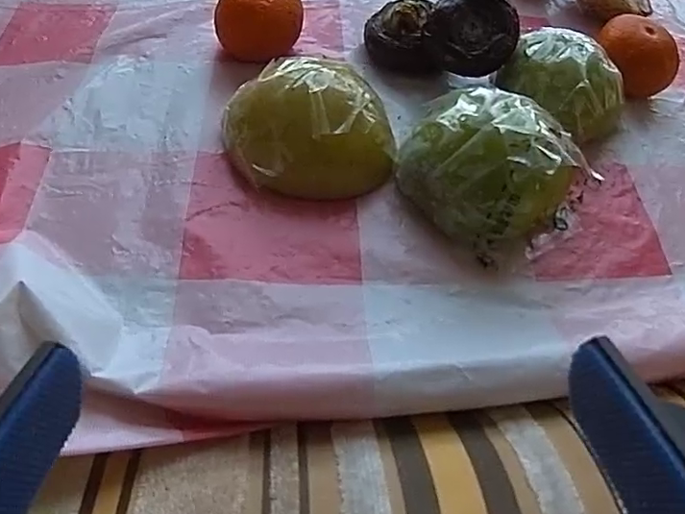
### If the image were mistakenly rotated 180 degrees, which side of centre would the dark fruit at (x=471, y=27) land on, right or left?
left

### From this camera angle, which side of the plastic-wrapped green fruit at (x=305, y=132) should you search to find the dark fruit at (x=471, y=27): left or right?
right

